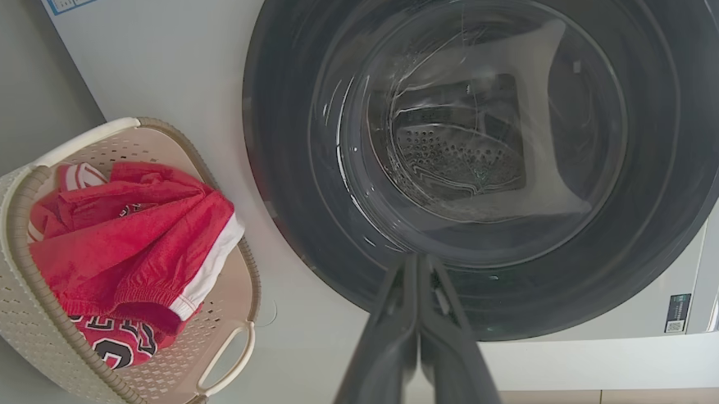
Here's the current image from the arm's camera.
### Estimate, in the real 3D scene, the distance from the point at (239,178) to the red clothes at (129,235). (Unit: centimetres) Just the number.
15.8

### How far apart, point to point, are the point at (255,237) and the point at (590,51), in centimetres? Just the number.
41.9

### closest to cam between the point at (172,277) and the point at (207,319)?
point at (172,277)

### In this picture, how far from the camera is the red clothes at (129,235), in centimetres? Just the number.
33.1

### Say how far the point at (237,314) is from the point at (172,277). (Unit: centimetres) Just the number.
12.6

### The point at (239,178) is how far from the camera, in centimetres? Just the number.
47.4

